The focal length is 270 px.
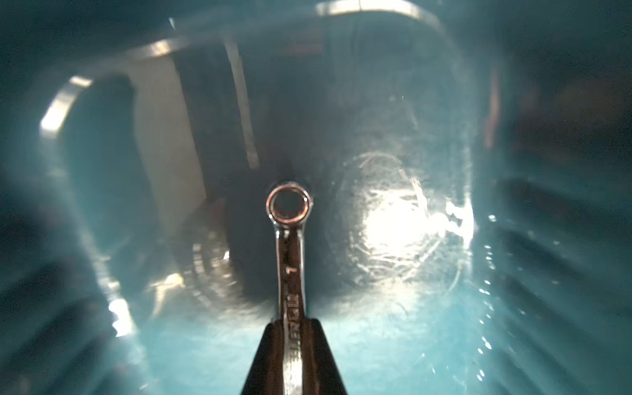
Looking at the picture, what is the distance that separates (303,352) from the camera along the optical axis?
8.3 cm

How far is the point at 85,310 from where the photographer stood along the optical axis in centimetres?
9.5

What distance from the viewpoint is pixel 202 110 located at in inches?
3.07

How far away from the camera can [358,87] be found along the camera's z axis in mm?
78

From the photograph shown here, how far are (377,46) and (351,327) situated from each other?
9.5 centimetres

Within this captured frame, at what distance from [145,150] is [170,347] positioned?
0.077m

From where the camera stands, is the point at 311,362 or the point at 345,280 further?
the point at 345,280

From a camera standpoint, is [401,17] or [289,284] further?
[289,284]

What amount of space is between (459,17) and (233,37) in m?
0.061

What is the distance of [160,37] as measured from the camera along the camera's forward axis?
0.070 metres

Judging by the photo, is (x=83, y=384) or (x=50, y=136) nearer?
(x=50, y=136)

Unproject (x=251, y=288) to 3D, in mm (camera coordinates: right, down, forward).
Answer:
(-25, 32, 103)

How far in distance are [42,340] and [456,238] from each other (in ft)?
0.467

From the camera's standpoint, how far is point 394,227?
0.097 m

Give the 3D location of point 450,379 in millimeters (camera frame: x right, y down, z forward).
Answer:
(55, 70, 122)

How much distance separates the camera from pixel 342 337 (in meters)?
0.114

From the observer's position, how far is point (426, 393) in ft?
0.414

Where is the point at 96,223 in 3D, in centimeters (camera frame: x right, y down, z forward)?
(-7.5, 0.8, 8.8)

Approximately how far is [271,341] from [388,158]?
0.208ft

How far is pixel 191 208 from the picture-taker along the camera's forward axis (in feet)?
0.293

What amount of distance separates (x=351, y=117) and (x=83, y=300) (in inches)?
4.40
